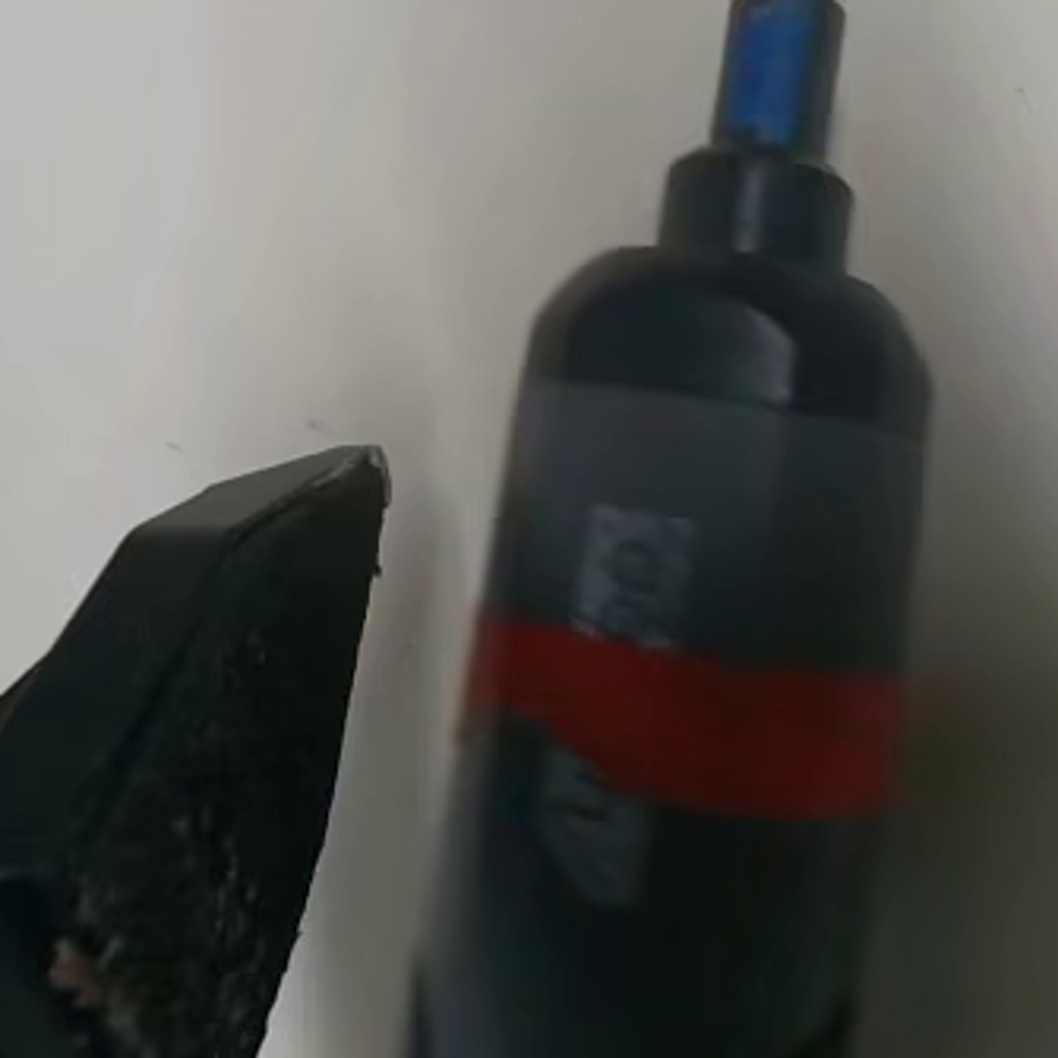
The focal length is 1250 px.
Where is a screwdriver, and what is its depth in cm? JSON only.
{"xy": [680, 721], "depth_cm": 8.0}
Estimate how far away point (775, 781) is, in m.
0.081
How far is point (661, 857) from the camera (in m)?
0.080
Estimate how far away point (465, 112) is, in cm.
13.4
